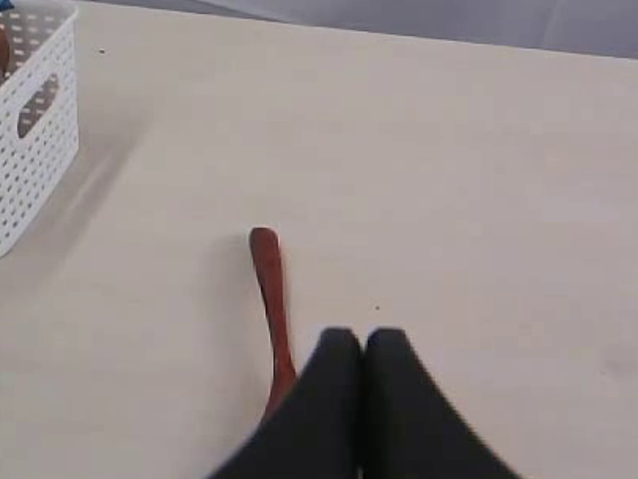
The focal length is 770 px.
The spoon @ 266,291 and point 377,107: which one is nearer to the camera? the spoon @ 266,291
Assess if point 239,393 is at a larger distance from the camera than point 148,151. no
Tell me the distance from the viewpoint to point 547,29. 93 cm
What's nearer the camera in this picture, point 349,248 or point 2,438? point 2,438
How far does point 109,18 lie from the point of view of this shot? 66 cm
